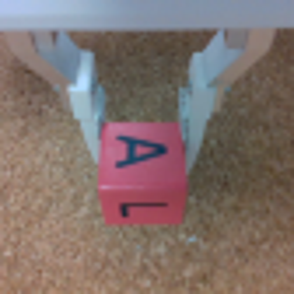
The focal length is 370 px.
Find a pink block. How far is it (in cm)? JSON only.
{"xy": [141, 180], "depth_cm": 15.6}
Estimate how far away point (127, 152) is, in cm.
16.3
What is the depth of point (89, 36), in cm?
26.3
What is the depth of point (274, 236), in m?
0.19
